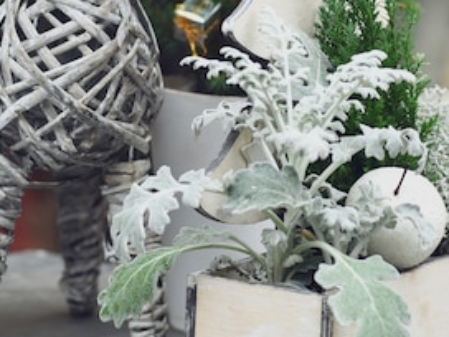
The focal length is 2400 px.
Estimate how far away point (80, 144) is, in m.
1.404
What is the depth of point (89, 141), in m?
1.405
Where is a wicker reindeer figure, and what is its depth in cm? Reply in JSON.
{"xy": [56, 9], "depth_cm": 139.4}
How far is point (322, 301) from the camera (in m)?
1.281
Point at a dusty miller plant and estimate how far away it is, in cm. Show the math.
Position in the image: (286, 189)
Endpoints: (118, 324), (382, 53)
Apparent size = √((382 - 118)² + (324 - 53)²) = 378 px
True size ≈ 20.8 cm
Distance from the camera = focal length × true size / apparent size = 2400 × 20.8 / 378 = 132.1 cm
